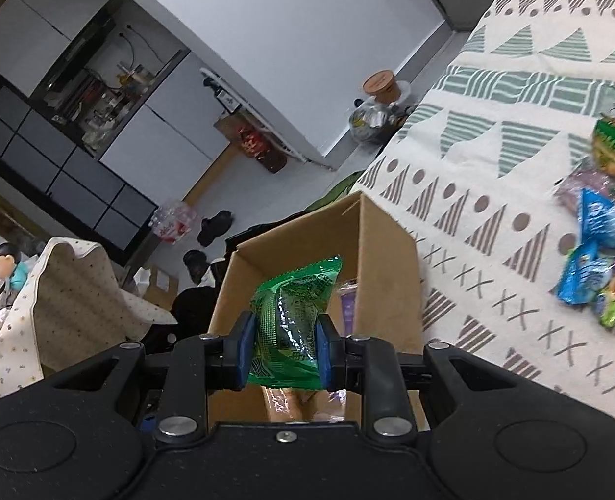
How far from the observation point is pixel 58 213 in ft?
8.174

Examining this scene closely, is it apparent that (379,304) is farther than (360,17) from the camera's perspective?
No

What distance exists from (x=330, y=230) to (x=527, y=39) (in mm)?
355

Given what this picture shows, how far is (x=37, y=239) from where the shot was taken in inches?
91.14

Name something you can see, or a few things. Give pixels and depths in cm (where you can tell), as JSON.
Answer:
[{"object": "box", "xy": [384, 262], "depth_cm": 24.9}, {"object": "green snack packet", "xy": [291, 316]}]

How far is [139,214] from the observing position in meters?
2.792

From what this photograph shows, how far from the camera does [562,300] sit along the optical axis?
19.9cm

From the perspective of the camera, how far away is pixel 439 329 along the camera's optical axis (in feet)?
0.869

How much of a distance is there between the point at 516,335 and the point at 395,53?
1.436 meters

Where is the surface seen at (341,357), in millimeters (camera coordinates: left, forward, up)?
(-9, 96, -29)

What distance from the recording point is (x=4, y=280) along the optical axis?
0.466 meters

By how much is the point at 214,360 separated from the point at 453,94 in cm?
42.7

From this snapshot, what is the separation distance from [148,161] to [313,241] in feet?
7.367

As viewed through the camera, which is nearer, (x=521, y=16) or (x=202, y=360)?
(x=202, y=360)

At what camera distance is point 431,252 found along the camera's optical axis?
1.030 feet

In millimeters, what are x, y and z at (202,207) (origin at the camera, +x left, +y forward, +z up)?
(663, 2247, 265)

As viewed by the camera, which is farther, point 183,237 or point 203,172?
point 203,172

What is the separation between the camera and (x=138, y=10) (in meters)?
2.153
